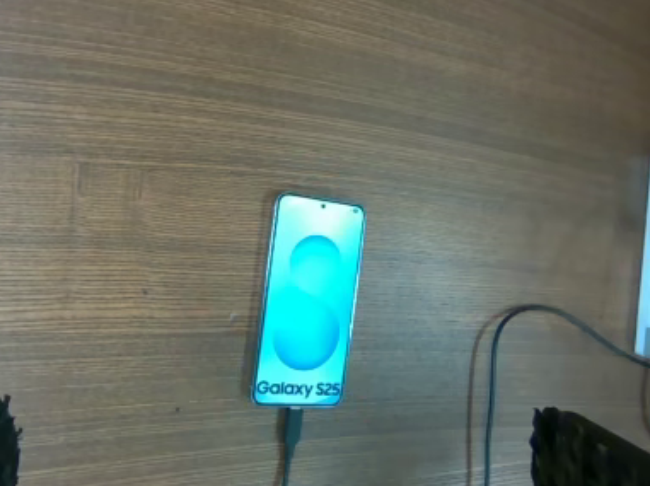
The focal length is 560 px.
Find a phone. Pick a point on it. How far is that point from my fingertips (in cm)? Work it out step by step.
Where the fingertips would meet: at (280, 436), depth ≈ 9.5 cm
Phone: at (316, 236), depth ≈ 38.8 cm
Forward = object depth - fingertip depth = 38.8 - 9.5 = 29.3 cm
Right of the fingertips ≈ 2.2 cm
Down from the fingertips ≈ -3.7 cm
Distance = sqrt(forward^2 + right^2 + down^2) = sqrt(29.3^2 + 2.2^2 + (-3.7)^2) = 29.6 cm
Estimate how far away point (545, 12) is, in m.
0.49
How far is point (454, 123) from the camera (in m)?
0.45
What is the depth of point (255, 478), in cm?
38.3
